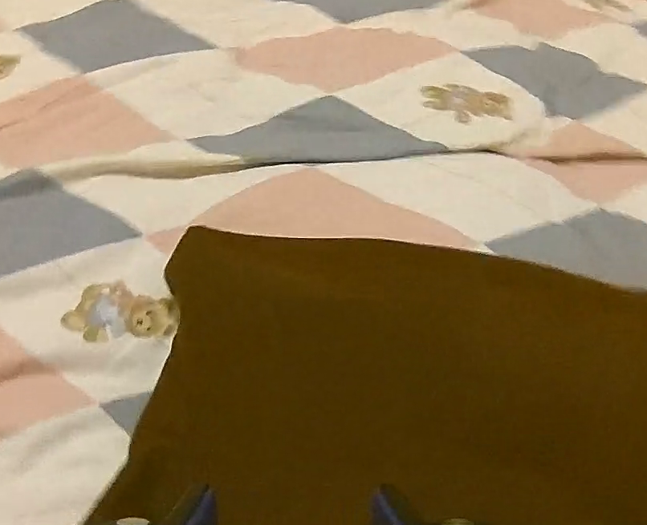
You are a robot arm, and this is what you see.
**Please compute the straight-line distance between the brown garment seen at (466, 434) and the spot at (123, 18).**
That's roughly 21 inches.

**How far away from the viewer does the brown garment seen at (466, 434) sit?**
The brown garment seen at (466, 434) sits about 12 inches away.

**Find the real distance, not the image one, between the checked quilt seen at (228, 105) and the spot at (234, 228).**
I get 6 inches.

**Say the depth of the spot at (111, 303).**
It's about 15 inches away.

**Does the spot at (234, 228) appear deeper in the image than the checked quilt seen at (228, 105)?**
no

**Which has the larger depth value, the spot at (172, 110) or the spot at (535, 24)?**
It's the spot at (535, 24).

